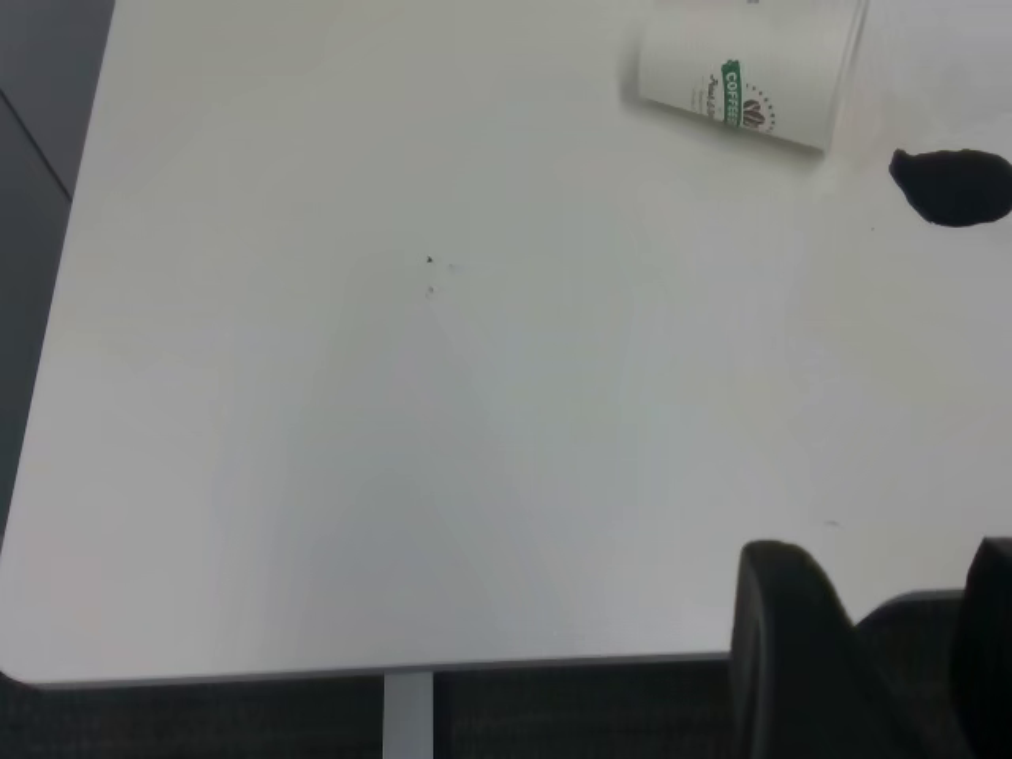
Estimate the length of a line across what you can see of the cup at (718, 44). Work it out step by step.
Actual size ≈ 12.3 cm
Endpoints: (645, 26), (841, 76)
Size in pixels = √((841 − 645)² + (76 − 26)²) = 202 px
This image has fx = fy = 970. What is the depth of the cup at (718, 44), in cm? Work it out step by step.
Distance from the camera = focal length × actual size ÷ size in pixels = 970 × 12.3 ÷ 202 = 59.1 cm
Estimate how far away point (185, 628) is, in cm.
47.3
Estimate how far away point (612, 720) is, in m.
1.202
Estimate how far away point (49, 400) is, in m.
0.530
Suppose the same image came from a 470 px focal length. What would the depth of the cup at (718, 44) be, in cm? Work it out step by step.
Distance from the camera = focal length × actual size ÷ size in pixels = 470 × 12.3 ÷ 202 = 28.6 cm
